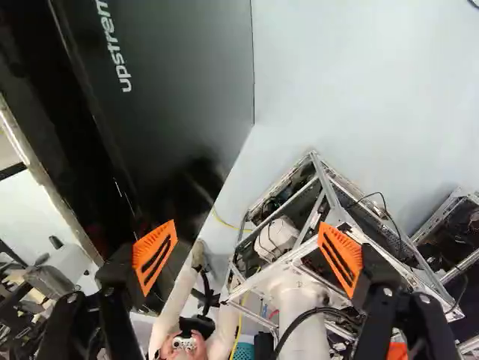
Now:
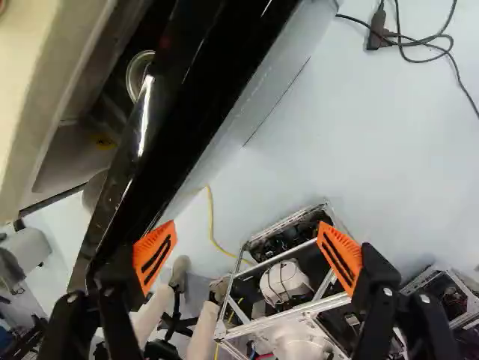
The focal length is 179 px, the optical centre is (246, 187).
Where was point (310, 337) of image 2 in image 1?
[299, 283]
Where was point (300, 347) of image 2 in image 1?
[293, 295]
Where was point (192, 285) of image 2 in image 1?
[216, 263]
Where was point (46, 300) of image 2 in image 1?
hidden
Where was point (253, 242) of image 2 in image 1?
[253, 211]
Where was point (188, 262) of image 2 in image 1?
[204, 244]
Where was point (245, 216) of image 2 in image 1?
[240, 188]
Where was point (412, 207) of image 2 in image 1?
[414, 133]
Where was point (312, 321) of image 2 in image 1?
[296, 268]
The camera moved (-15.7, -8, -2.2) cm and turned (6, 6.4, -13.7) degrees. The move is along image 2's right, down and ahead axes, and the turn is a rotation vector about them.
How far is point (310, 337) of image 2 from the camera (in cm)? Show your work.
Same point in image 1: (299, 283)
Lens distortion: small
Corrected for the turn = (299, 283) rotated by (-6, -6.4, 13.7) degrees = (253, 314)
Parallax in x = 253 - 310 = -57 px
Pixels from centre = 253 - 246 = 7 px
Depth = (focal length * move right - pixels from centre * move ahead) / parallax = (179 * (-15.7) - 7 * (-2.2)) / (-57) = (-2810.3 - (-15.4)) / (-57) = -2794.9 / (-57) = 49.0 cm
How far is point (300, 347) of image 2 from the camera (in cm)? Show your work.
Same point in image 1: (293, 295)
Lens distortion: small
Corrected for the turn = (293, 295) rotated by (-6, -6.4, 13.7) degrees = (244, 327)
Parallax in x = 244 - 300 = -56 px
Pixels from centre = 244 - 246 = -2 px
Depth = (focal length * move right - pixels from centre * move ahead) / parallax = (179 * (-15.7) - (-2) * (-2.2)) / (-56) = (-2810.3 - 4.4) / (-56) = -2814.7 / (-56) = 50.3 cm
